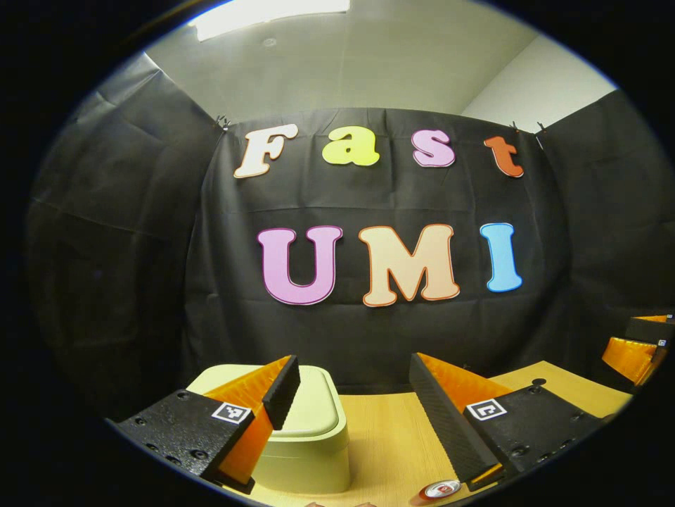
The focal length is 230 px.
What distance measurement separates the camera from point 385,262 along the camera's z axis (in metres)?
0.69

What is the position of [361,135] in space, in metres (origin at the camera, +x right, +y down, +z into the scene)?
(0.088, -0.540, 0.778)

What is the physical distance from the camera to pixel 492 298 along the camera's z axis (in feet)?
1.98

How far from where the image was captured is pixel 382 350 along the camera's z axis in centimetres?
66.0

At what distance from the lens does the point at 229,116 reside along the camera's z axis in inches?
37.38

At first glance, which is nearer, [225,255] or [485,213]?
[485,213]

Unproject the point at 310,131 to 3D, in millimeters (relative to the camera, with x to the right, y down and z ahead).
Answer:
(-126, -590, 815)

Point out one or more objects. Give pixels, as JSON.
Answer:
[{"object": "wooden desktop", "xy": [383, 437]}, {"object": "pop can", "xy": [442, 488]}, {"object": "garbage bin", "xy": [310, 429]}]

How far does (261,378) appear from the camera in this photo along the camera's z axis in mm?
110

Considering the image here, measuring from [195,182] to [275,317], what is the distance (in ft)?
2.34

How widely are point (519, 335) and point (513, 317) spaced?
98mm

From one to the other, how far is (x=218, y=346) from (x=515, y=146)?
161.2 cm

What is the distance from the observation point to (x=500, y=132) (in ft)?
2.21

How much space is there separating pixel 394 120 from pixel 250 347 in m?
1.19

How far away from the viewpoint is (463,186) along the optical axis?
68.9cm

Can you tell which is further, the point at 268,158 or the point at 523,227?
the point at 268,158

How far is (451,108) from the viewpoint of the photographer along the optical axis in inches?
53.97
